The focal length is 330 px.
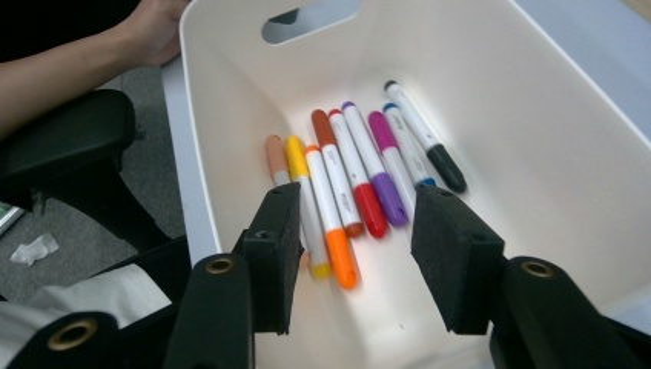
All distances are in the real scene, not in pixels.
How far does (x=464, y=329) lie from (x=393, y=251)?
0.20 m

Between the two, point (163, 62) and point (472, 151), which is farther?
point (163, 62)

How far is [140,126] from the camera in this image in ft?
4.29

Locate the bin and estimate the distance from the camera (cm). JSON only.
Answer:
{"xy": [536, 116], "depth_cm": 19.5}

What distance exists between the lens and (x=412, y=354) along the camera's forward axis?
23.9cm

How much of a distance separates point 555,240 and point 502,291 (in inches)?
7.10

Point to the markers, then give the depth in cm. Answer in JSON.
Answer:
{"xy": [361, 168], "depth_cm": 29.4}

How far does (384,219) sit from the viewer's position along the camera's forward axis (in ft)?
0.89

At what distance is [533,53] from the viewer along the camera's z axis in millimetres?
180

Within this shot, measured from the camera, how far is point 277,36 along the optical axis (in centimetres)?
41.4

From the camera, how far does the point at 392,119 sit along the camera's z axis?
1.012 ft

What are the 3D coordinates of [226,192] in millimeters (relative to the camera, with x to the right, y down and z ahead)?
(-52, 4, 177)

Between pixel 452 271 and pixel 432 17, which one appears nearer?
pixel 452 271

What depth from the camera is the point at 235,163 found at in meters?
0.21

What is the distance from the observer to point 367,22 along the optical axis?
0.28m

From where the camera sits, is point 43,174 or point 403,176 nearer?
point 403,176

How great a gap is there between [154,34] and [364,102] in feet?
0.77

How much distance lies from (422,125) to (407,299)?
150mm

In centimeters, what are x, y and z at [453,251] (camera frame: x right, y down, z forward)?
(2.9, 1.5, 7.6)
